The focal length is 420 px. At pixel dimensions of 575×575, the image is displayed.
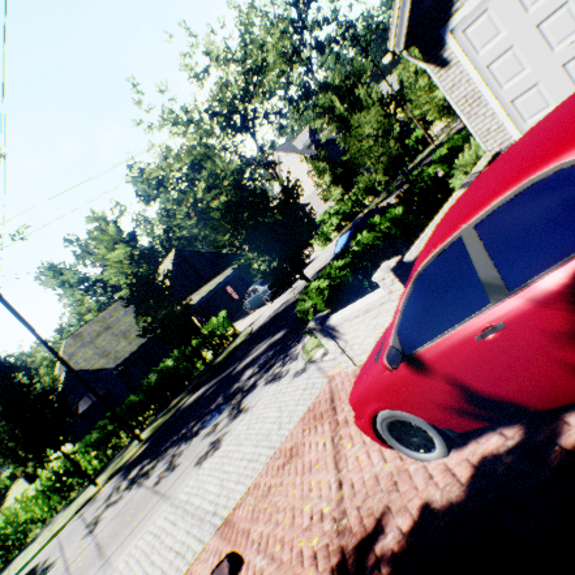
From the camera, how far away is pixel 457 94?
9586 mm

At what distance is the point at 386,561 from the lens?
11.0 feet

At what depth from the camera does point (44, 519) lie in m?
19.1

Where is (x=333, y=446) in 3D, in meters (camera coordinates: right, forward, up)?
(0.71, 6.33, -2.42)

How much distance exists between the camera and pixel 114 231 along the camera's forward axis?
2658 inches

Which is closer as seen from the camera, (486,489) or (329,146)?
(486,489)

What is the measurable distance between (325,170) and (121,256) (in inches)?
1836

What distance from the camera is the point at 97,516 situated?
1438cm

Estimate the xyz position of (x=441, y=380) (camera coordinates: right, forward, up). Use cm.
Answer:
(119, 317, -72)

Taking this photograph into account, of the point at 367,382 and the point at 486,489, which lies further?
the point at 367,382

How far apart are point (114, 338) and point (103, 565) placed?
25.8 m

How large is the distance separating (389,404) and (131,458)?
58.1 ft

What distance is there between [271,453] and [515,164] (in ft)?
25.3

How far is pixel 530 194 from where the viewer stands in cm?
230

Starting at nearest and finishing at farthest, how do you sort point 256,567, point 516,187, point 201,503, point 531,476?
point 516,187, point 531,476, point 256,567, point 201,503

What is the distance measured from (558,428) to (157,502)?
10967mm

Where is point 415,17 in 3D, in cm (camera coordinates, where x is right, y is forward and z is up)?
(286, 918, 602)

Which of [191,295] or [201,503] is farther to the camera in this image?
[191,295]

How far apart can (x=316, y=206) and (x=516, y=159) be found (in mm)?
59522

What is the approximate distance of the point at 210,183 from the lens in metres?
13.4

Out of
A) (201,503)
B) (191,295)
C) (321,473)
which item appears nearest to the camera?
(321,473)

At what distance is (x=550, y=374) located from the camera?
259cm

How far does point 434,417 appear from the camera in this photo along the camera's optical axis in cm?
351
